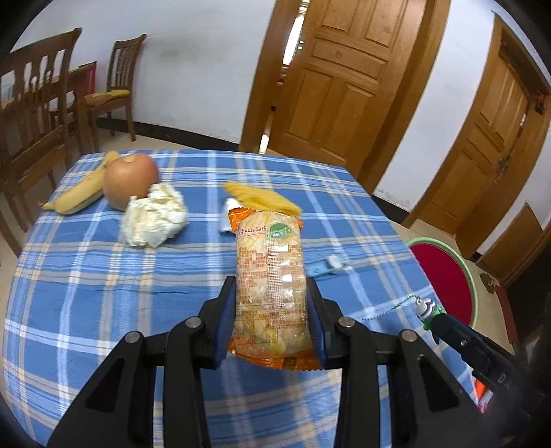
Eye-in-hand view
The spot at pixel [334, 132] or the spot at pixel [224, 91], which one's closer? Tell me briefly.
Going with the spot at pixel [224, 91].
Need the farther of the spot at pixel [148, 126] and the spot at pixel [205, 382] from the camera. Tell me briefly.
The spot at pixel [148, 126] is the more distant one.
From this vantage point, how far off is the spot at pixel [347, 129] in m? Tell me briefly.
It's 1.35 meters away.
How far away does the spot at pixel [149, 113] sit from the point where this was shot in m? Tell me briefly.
Maybe 1.32 meters.
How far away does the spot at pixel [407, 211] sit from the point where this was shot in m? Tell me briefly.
Looks like 1.35 meters.
